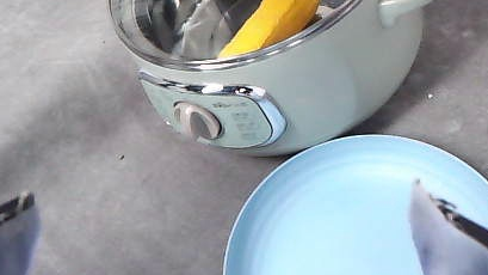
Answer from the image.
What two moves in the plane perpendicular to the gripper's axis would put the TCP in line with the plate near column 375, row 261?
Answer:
Right: 101mm and down: 165mm
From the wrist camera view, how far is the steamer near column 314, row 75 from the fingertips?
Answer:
Approx. 255mm
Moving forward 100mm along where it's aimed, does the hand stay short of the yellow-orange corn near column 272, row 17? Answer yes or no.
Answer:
Yes
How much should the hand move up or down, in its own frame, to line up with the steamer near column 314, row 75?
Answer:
Down: 43mm
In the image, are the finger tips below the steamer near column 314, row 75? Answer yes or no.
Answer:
Yes
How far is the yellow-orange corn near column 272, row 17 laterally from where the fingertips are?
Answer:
Right: 35mm
